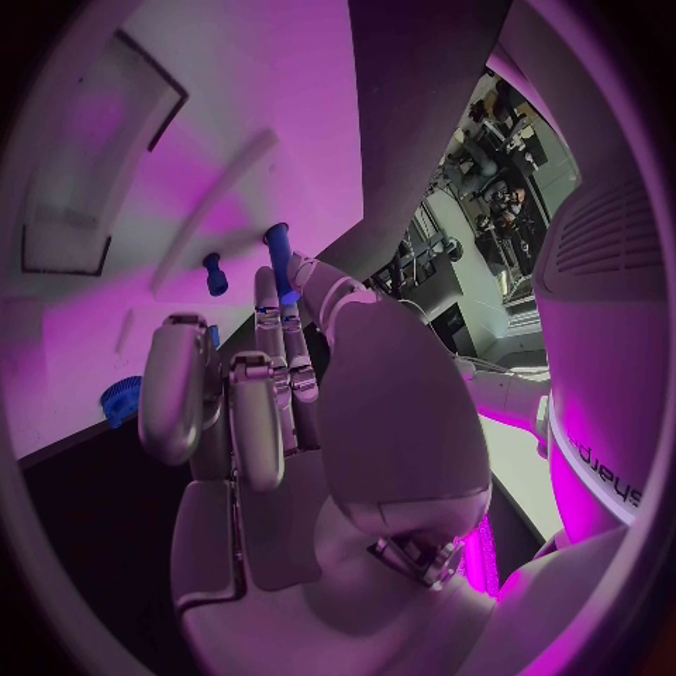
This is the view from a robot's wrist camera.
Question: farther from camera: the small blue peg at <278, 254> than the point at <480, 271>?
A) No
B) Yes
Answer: A

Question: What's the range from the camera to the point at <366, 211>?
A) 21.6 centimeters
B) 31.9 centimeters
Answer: A

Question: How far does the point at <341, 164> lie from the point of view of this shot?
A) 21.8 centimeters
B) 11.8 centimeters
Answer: B

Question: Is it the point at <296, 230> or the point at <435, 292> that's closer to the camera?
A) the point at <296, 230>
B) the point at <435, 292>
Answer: A

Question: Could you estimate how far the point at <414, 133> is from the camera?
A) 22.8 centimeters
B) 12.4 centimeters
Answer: B

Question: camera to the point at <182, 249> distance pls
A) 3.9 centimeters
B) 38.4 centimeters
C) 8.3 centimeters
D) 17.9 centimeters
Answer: C

